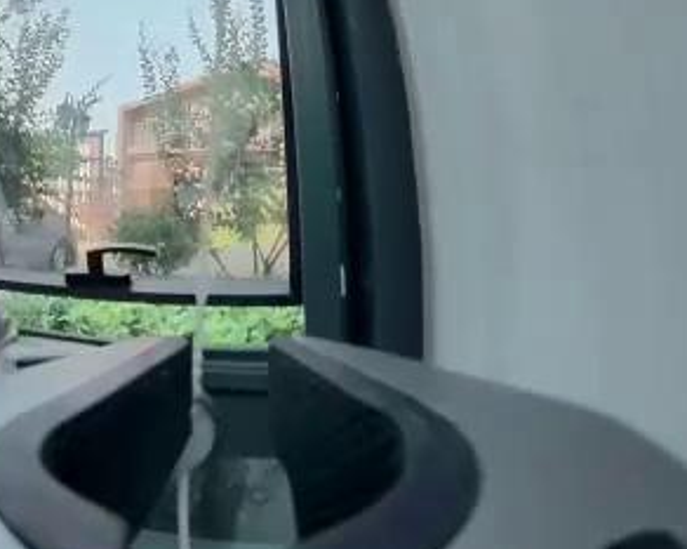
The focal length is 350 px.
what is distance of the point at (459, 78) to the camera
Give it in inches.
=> ~6.6 in
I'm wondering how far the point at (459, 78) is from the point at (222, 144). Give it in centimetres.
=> ~37.7 cm
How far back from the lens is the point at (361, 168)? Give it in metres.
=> ~0.260 m
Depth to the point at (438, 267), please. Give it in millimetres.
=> ~238 mm
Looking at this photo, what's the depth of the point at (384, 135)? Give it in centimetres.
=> ~24.5 cm
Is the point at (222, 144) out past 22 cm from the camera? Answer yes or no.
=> yes
